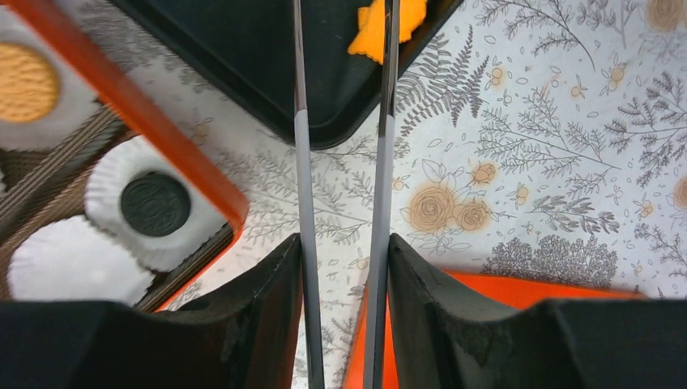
[request] depth of the round cookie at (29, 83)
Report lengths in millimetres. Answer in JSON.
[reply] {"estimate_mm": 218}
[request] If you want to line up with the round cookie at (29, 83), is it a left or a right move? Answer in JSON.
[reply] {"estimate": "left"}
